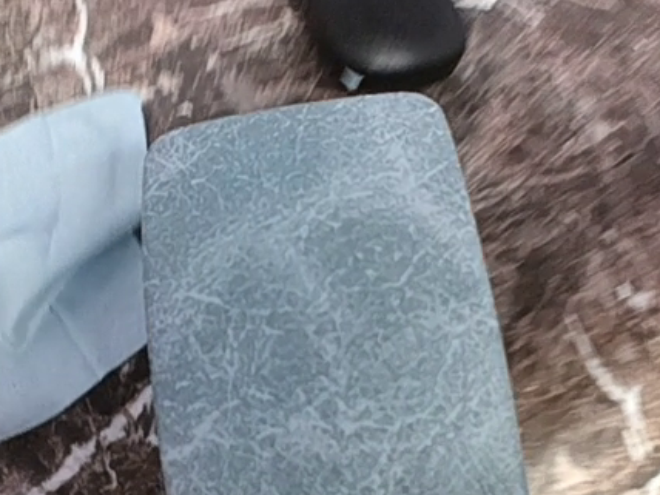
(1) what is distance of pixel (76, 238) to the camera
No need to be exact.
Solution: Estimated at 7 inches.
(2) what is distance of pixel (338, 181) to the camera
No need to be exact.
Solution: Estimated at 4 inches.
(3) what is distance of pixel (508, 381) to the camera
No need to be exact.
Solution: Estimated at 4 inches.
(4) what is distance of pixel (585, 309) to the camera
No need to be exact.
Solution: Estimated at 8 inches.
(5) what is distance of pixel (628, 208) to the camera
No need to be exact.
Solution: Estimated at 8 inches.
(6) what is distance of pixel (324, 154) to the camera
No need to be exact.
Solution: Estimated at 4 inches.
